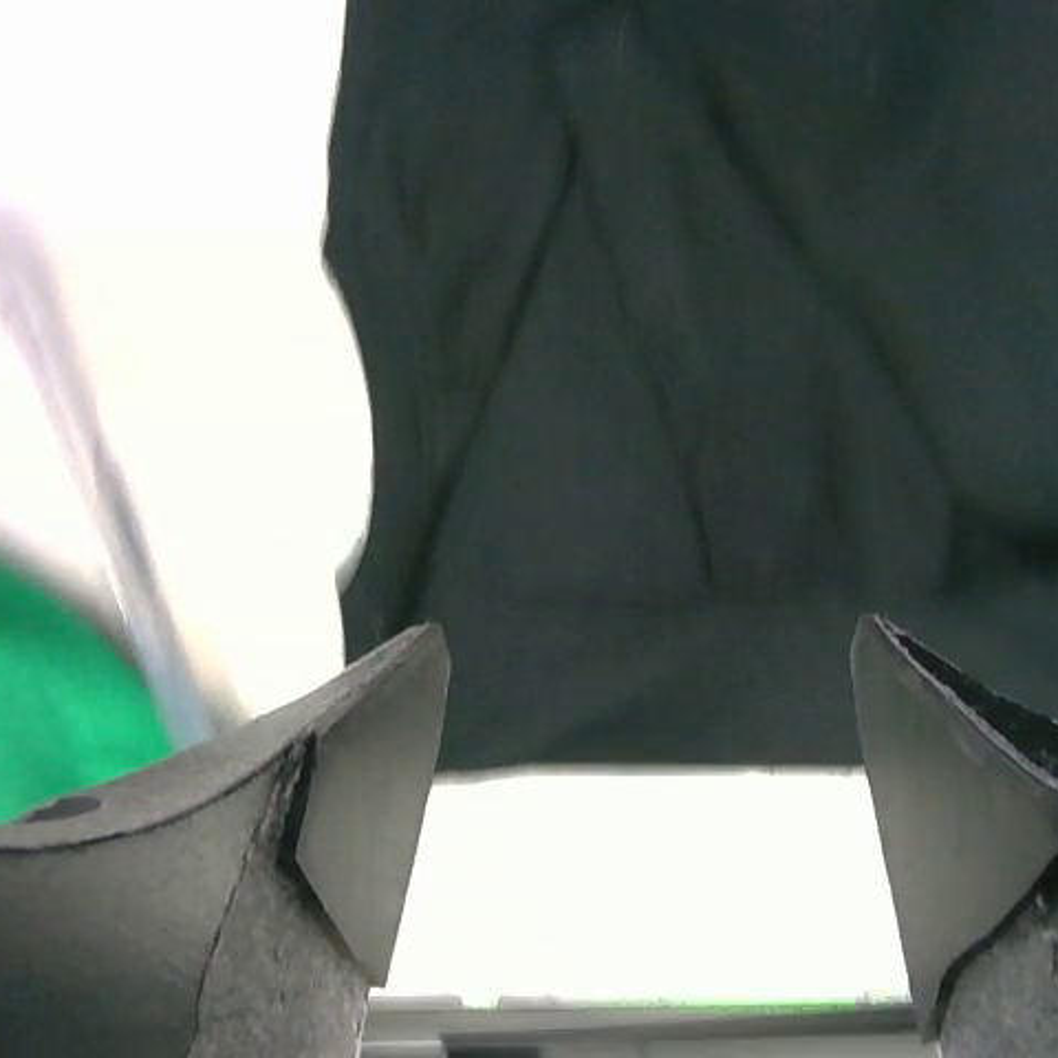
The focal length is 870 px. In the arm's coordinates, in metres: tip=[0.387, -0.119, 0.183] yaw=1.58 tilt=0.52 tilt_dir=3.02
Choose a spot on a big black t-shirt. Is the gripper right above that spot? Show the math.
Big black t-shirt: pixel (779, 318)
Spot straight below the gripper: (618, 418)
Gap right in the image ≈ 0.054 m
Gap up in the image ≈ 0.034 m
Image right, in the arm's axes = (cos(yaw), sin(yaw)) = (cos(1.58), sin(1.58)) = (-0.009, 1.000)
Image up, in the arm's axes = (-sin(yaw), cos(yaw)) = (-1.000, -0.009)
Move = gap right · image right + gap up · image up = 0.054 · (-0.009, 1.000) + 0.034 · (-1.000, -0.009) = (-0.034, 0.054) m
Goal = tip + move = (0.387, -0.119) + (-0.034, 0.054) = (0.353, -0.065) m
Distance to move = √((-0.034)² + 0.054²) = 0.064 m
Lined up (within 0.02 m)? 0.064 ≥ 0.02, so no
